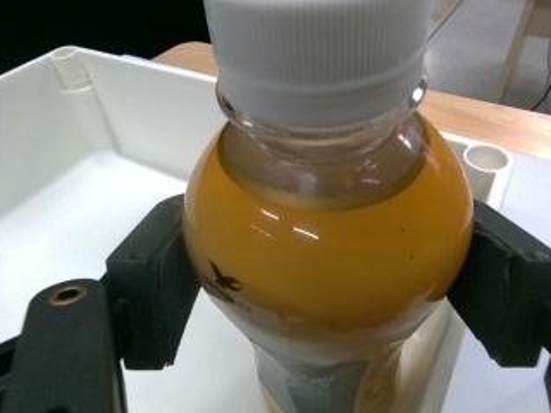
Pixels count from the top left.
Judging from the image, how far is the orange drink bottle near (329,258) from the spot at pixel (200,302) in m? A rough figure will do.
0.16
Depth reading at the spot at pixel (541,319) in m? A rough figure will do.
0.07
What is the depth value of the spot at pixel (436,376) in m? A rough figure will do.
0.10
